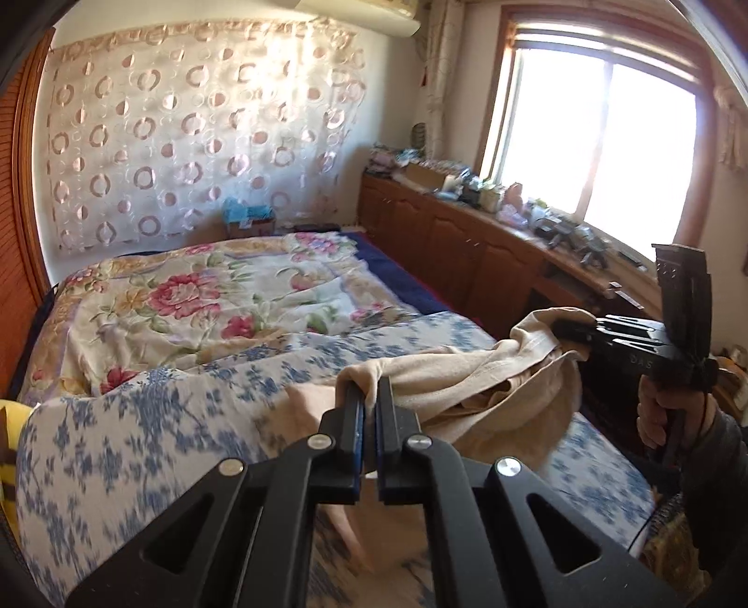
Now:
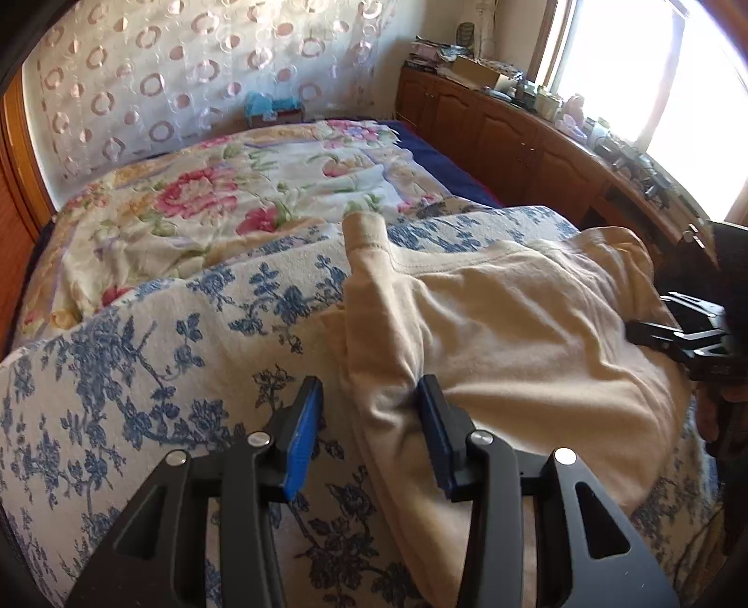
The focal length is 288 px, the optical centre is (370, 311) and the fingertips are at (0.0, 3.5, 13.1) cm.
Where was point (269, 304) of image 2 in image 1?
[257, 387]
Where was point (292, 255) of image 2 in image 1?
[270, 361]
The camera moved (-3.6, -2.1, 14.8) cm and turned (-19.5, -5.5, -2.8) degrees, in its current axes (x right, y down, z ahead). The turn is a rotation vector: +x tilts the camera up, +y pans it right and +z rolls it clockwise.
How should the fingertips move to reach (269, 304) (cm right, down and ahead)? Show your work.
Match in image 1: (257, 387)
Lens distortion: too large to triangulate
Depth ≈ 15.3 cm
Right of the camera ≈ -5.7 cm
Down from the camera ≈ -0.4 cm
Offset = (right, down, depth) − fingertips = (-5.7, -0.4, 15.3) − (0.0, 3.5, 13.1) = (-5.7, -3.9, 2.2) cm
Would closing now pinch that exact spot? no
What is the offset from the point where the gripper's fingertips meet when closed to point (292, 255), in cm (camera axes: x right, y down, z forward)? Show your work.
Match in image 1: (270, 361)
Lens distortion: small
Without the rotation = (270, 361) rotated by (19.5, 5.5, 2.8) degrees = (300, 258)
Disparity in x = 300 − 292 = 8 px, too small to triangulate
Depth ≈ 17.7 cm
Right of the camera ≈ -5.0 cm
Down from the camera ≈ -3.6 cm
Offset = (right, down, depth) − fingertips = (-5.0, -3.6, 17.7) − (0.0, 3.5, 13.1) = (-5.0, -7.1, 4.6) cm
Would closing now pinch that exact spot? no
